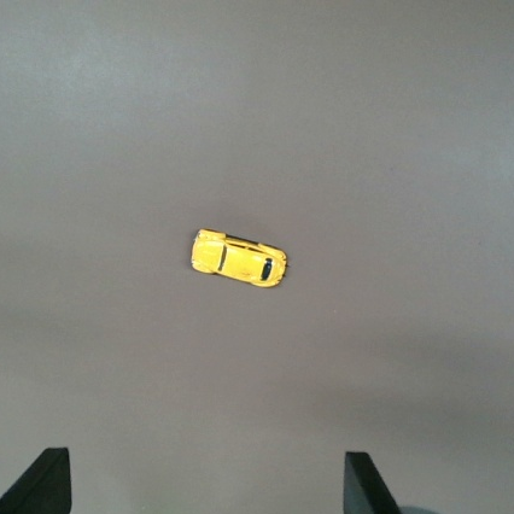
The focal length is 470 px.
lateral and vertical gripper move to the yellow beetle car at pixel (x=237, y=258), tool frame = right 0.9 centimetres; up 5.4 centimetres
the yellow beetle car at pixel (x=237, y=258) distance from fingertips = 36.5 centimetres
